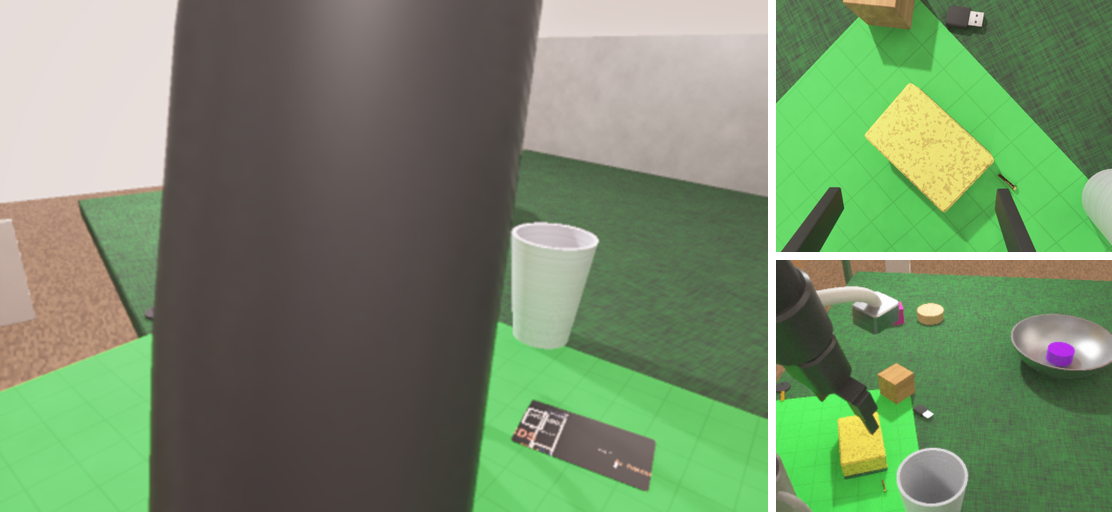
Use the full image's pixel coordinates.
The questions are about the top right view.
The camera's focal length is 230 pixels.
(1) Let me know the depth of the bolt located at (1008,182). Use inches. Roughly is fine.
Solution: 8 in
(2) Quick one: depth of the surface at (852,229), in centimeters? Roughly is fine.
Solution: 22 cm
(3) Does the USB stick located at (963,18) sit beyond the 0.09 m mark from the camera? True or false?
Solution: true
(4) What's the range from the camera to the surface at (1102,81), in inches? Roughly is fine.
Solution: 7 in
